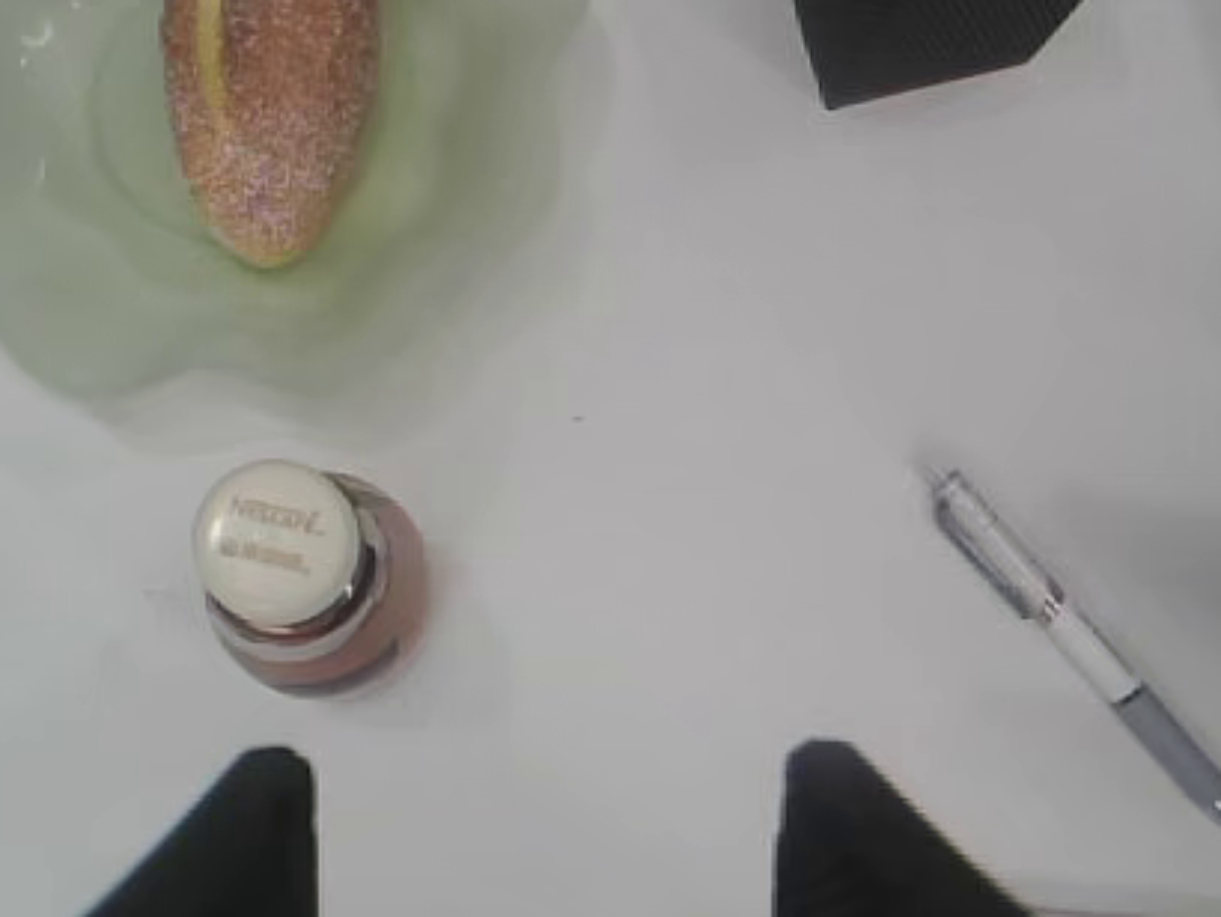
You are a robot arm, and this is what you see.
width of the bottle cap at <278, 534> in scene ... 3.2 cm
